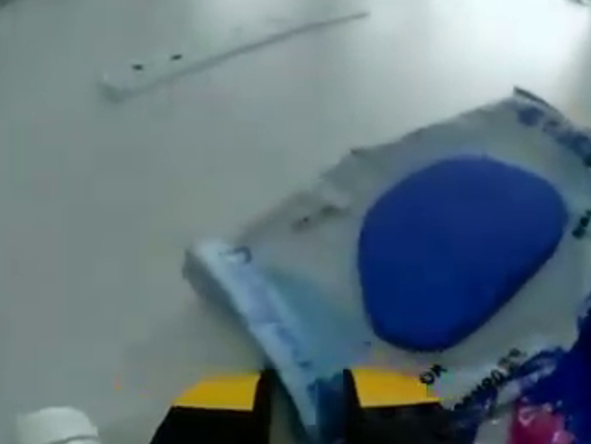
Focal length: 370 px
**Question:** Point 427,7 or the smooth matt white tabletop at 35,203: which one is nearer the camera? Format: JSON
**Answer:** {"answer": "smooth matt white tabletop at 35,203"}

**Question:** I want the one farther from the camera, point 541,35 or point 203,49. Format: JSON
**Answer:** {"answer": "point 541,35"}

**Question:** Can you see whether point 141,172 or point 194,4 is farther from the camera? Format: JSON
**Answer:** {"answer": "point 194,4"}

